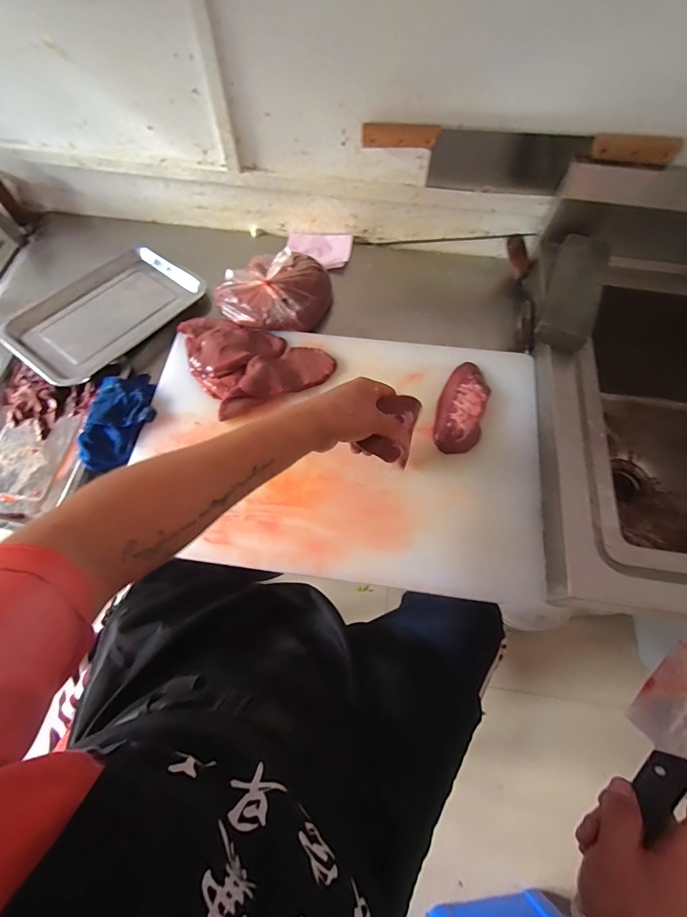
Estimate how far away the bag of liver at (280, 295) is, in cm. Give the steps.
Edge pixels: (214, 291), (333, 290)
Real size: about 20.4 cm
Size in the image = sqrt((333 - 214)^2 + (291 - 290)^2) = 119 px
Focal length: about 410 px
Distance from the camera = focal length * real size / size in the image = 410 * 20.4 / 119 = 70.3 cm
